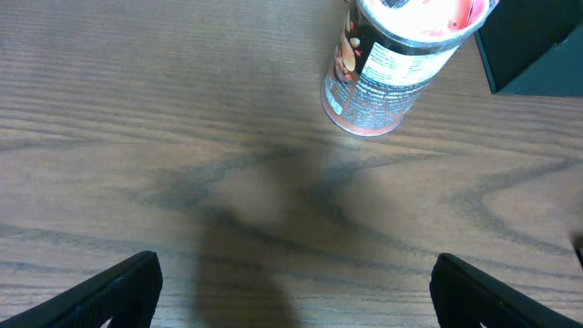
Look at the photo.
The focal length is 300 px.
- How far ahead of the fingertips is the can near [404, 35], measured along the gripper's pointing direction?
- 7.6 cm
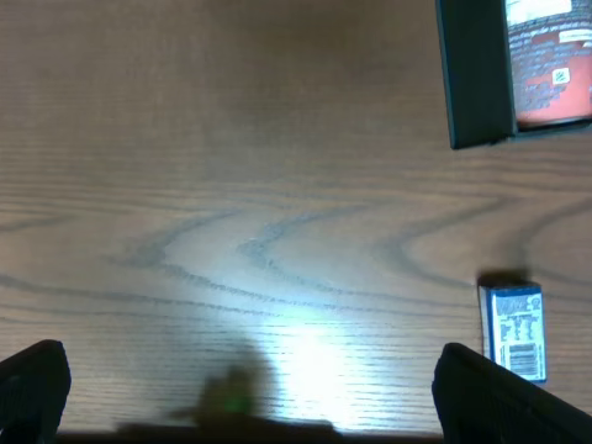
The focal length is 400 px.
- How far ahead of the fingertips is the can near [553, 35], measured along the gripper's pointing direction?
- 19.4 cm
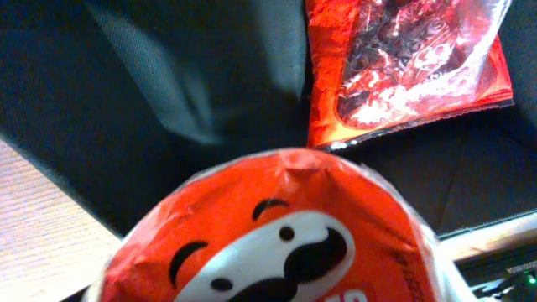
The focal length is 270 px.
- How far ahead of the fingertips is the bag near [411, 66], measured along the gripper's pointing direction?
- 3.4 cm
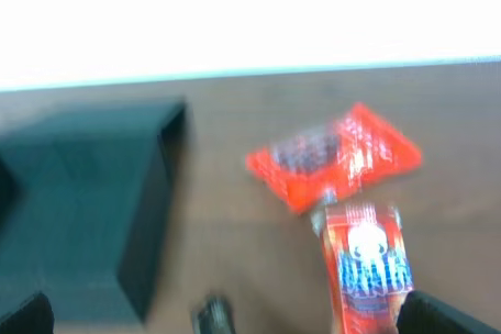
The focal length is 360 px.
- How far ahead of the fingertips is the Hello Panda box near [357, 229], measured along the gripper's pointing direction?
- 17.8 cm
